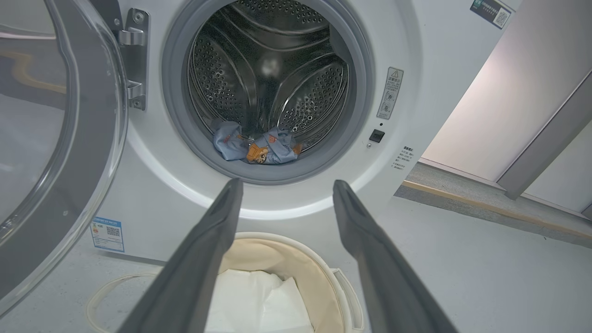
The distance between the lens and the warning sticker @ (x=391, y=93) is 36.7cm.
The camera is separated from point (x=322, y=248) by 53.1cm.
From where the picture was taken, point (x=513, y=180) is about 150.3cm away.
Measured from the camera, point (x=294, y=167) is 45.2cm away.
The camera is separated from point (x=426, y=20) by 29.8cm.
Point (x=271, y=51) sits 62.6cm from the camera.
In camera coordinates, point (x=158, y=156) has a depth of 39.9cm.
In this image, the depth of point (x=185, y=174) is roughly 42.3cm.
